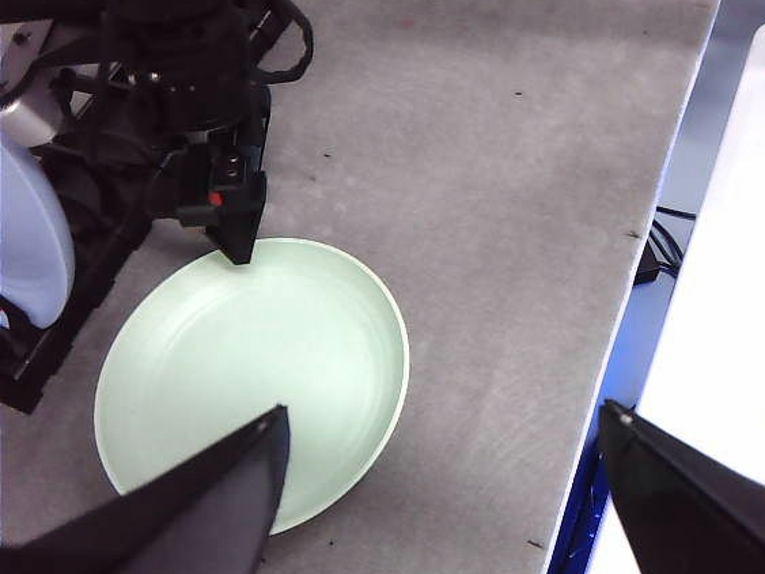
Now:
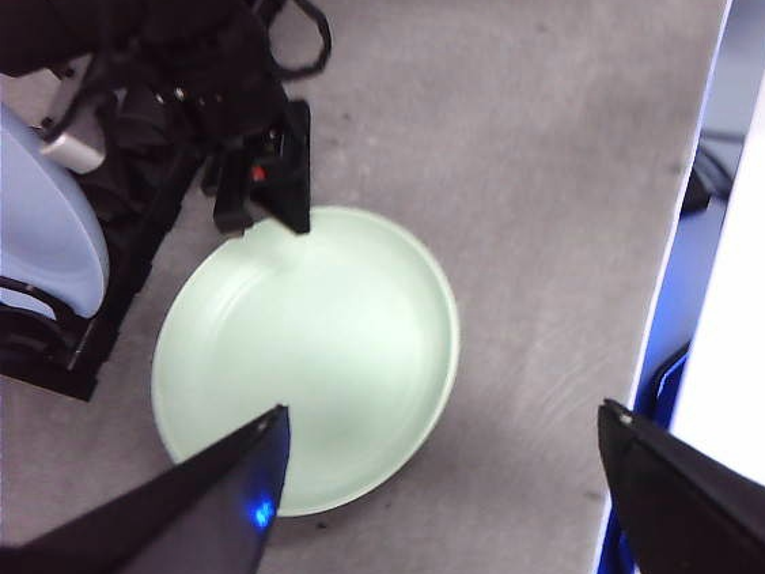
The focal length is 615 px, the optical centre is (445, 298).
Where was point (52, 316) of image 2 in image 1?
[6, 324]
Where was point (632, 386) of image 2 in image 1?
[581, 438]
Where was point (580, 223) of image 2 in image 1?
[543, 277]
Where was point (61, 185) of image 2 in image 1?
[41, 193]
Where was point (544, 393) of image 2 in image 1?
[496, 439]
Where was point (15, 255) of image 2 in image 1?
out of view
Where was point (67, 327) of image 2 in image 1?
[19, 335]
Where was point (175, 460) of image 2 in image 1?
[112, 481]
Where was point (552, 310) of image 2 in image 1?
[510, 358]
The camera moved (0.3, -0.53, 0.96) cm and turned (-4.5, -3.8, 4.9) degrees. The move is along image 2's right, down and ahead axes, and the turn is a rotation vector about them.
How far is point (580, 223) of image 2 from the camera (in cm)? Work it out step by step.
In image 1: (543, 277)
Lens distortion: small
With the camera's turn undone = (543, 277) rotated by (4.5, 3.8, -4.9) degrees = (582, 218)
Parallax in y = 218 - 223 = -5 px, too small to triangulate
Depth ≈ 40.7 cm
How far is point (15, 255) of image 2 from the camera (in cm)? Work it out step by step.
In image 1: out of view, so can't triangulate
Depth ≈ 43.9 cm
